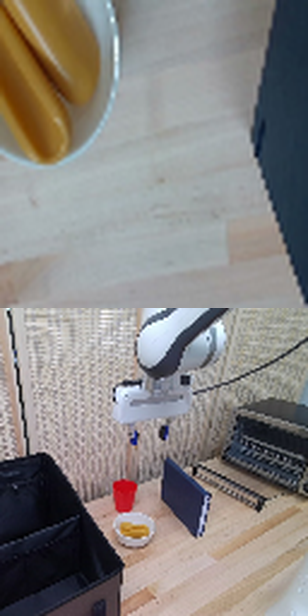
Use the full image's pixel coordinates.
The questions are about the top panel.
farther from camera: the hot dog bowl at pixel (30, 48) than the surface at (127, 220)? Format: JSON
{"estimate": false}
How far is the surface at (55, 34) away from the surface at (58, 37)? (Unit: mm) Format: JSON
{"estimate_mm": 3}
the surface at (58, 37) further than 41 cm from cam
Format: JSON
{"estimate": false}
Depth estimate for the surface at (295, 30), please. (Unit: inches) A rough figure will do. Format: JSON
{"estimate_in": 11}
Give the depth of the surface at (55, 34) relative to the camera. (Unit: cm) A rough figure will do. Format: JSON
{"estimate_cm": 30}
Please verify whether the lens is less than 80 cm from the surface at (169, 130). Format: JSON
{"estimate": true}
